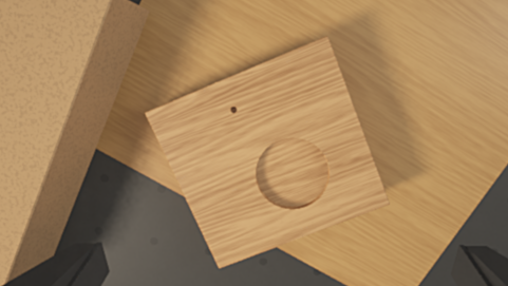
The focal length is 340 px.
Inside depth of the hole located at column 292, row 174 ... 0.2 inches
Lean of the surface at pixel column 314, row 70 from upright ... 90 degrees
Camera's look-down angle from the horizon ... 78 degrees
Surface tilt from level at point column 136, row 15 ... 90 degrees
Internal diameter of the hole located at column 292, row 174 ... 1.8 inches
